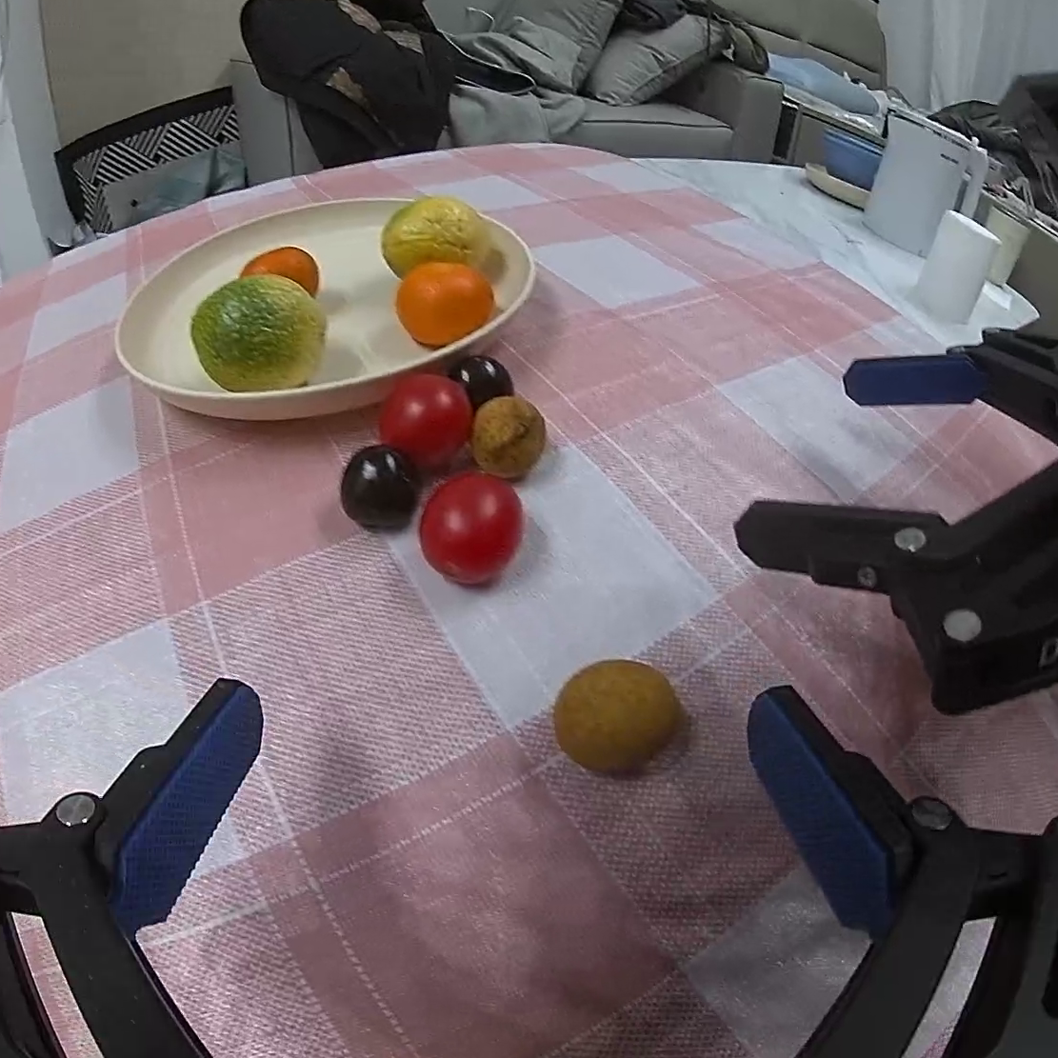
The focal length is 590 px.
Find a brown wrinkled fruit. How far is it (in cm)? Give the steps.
Position in the image: (506, 428)
Opposite edges: (470, 437), (545, 437)
Size in pixels = 545 - 470 = 75 px
Physical size ≈ 2.3 cm
Distance from the camera = focal length * physical size / size in pixels = 590 * 2.3 / 75 = 18.1 cm
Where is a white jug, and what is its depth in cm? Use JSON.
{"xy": [928, 162], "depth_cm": 57.0}
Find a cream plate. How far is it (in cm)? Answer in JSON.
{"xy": [368, 350], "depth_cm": 23.6}
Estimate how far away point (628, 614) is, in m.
0.161
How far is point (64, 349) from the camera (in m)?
0.251
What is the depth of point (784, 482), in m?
0.199
